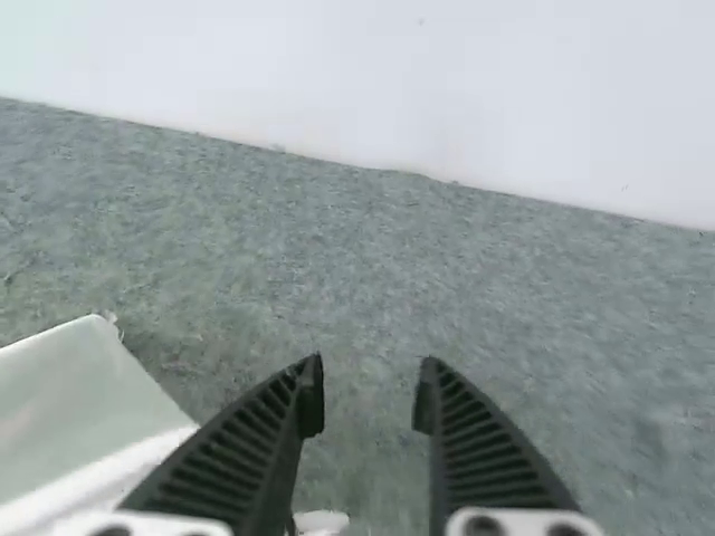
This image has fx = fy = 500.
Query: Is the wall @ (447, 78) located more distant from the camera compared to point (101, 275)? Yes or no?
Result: yes
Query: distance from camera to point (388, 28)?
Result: 34.5 cm
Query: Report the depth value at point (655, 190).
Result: 43.5 cm
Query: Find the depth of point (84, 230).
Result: 33.2 cm
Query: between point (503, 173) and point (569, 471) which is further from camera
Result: point (503, 173)
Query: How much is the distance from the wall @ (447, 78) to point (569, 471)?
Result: 27.7 cm
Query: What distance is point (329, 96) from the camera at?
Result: 38.9 cm
